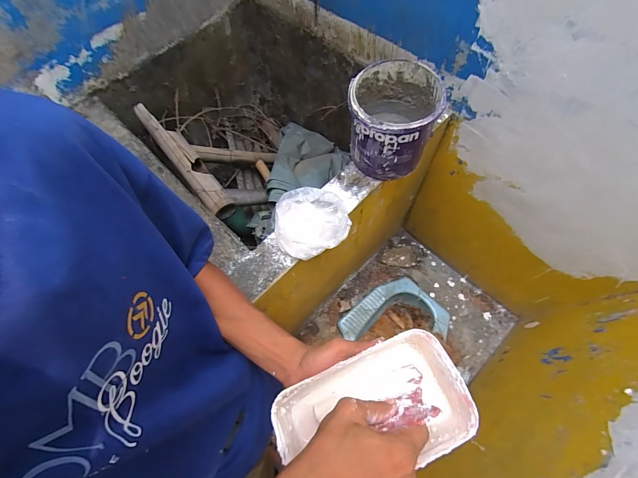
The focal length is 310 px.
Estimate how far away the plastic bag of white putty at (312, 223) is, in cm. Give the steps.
Opposite edges: (274, 223), (351, 223)
Real size: about 16.7 cm
Size in the image = 351 - 274 = 77 px
Depth = focal length * real size / size in the image = 310 * 16.7 / 77 = 67.2 cm
